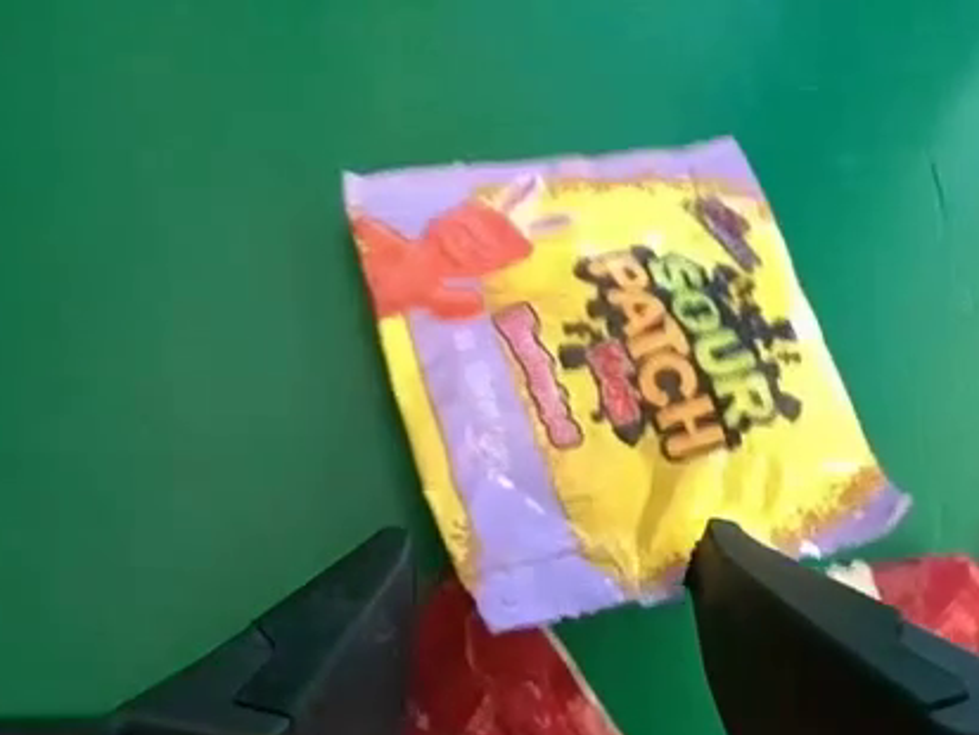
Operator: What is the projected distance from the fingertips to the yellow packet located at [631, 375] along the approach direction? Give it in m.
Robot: I'd say 0.020 metres.
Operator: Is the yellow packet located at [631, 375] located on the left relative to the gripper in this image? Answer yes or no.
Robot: no
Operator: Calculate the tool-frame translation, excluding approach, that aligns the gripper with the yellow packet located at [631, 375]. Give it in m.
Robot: Go 0.011 metres to the right and 0.021 metres up.
